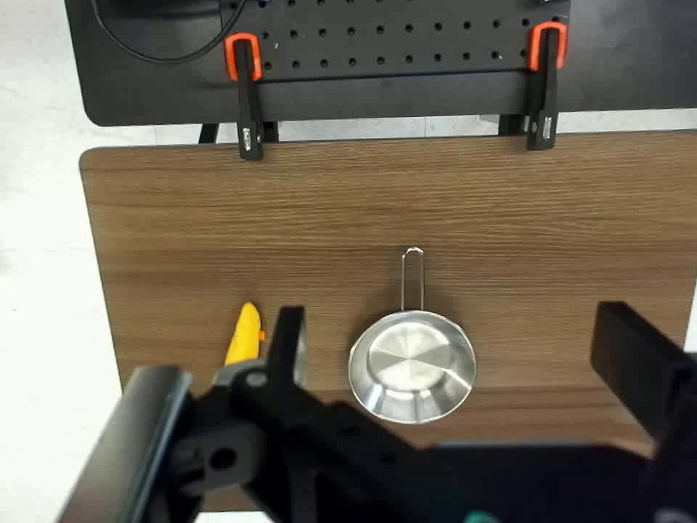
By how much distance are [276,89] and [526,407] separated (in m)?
0.440

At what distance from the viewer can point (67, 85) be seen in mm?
1165

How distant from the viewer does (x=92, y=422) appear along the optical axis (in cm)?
147.4

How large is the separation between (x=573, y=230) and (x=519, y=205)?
0.064 metres

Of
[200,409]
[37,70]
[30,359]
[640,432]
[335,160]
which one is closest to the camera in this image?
[200,409]

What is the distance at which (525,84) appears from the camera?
1.599ft

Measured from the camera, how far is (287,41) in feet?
1.572

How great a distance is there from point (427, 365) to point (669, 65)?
377 mm

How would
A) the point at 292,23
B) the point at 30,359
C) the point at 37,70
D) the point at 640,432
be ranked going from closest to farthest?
the point at 292,23, the point at 640,432, the point at 37,70, the point at 30,359

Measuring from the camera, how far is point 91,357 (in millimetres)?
1404

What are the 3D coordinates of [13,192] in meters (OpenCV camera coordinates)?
(-0.778, -0.161, 1.261)

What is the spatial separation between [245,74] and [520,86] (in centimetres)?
25.0

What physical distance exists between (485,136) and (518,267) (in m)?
0.142

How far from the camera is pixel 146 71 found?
0.496m

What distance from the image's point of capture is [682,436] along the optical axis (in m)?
0.089

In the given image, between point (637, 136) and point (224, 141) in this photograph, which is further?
point (224, 141)

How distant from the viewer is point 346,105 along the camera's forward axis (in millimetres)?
499

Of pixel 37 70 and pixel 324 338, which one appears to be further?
pixel 37 70

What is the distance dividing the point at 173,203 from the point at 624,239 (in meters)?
0.460

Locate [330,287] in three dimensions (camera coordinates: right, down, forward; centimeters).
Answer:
(-1.9, 2.7, 56.6)

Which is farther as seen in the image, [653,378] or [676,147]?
[676,147]

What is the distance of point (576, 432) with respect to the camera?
24.31 inches

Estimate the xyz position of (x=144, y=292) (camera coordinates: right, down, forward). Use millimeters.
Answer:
(-217, 33, 574)
